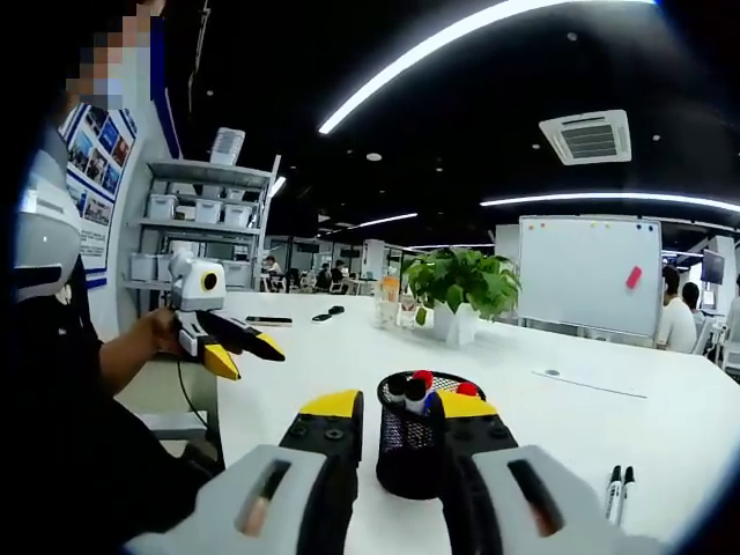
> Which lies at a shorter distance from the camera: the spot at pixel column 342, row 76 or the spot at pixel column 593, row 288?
the spot at pixel column 593, row 288
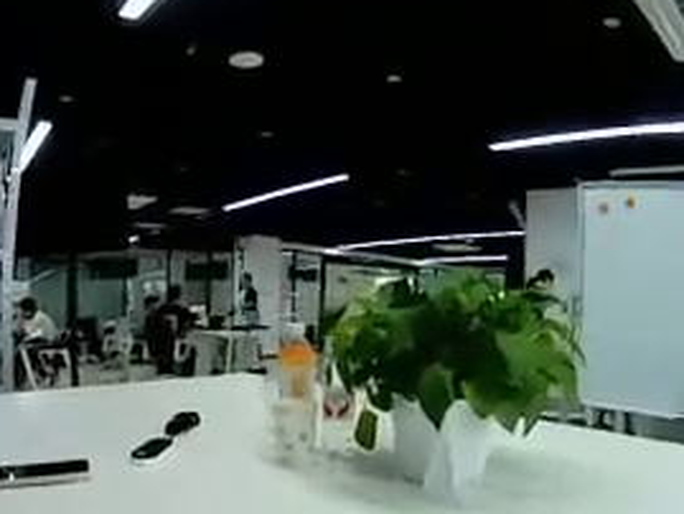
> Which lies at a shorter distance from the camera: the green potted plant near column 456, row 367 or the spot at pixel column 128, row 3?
the green potted plant near column 456, row 367
